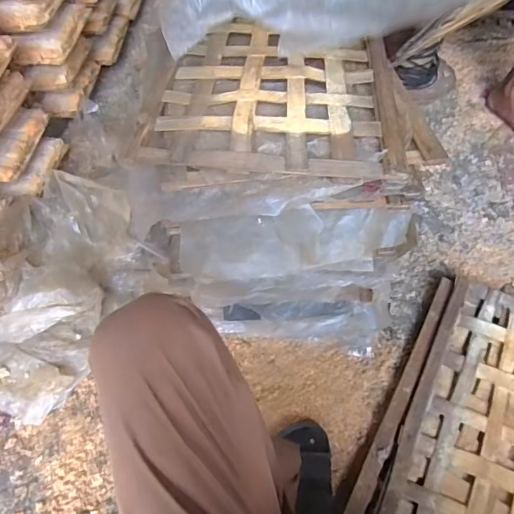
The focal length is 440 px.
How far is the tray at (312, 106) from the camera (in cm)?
62.5
